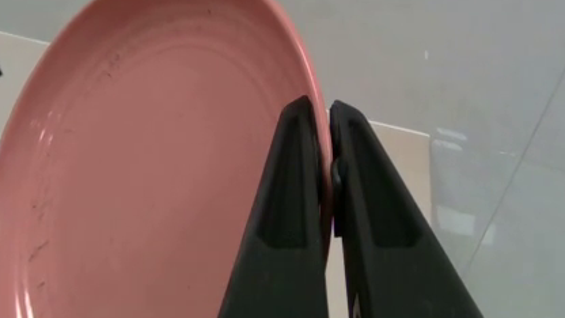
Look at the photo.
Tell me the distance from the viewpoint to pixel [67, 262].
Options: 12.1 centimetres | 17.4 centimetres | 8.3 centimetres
17.4 centimetres
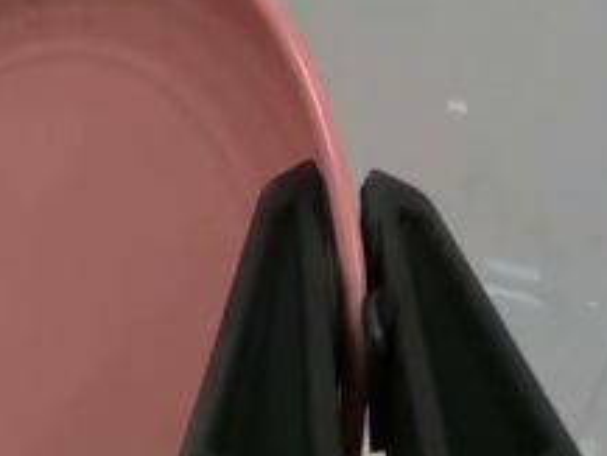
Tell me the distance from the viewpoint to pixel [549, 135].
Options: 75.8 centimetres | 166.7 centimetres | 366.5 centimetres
75.8 centimetres
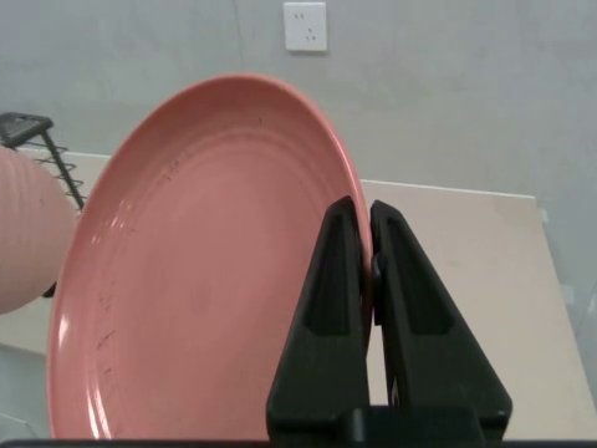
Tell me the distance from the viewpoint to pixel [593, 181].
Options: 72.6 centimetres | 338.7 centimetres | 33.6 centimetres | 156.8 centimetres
72.6 centimetres
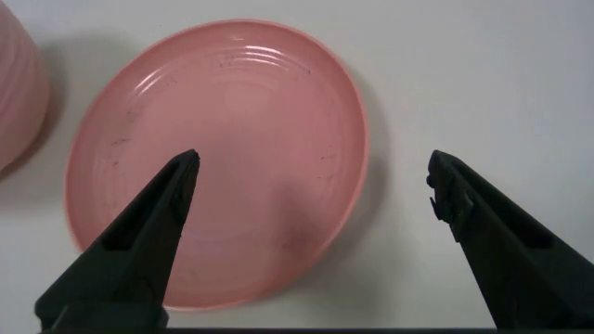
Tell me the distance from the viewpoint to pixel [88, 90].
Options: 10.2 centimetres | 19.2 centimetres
19.2 centimetres
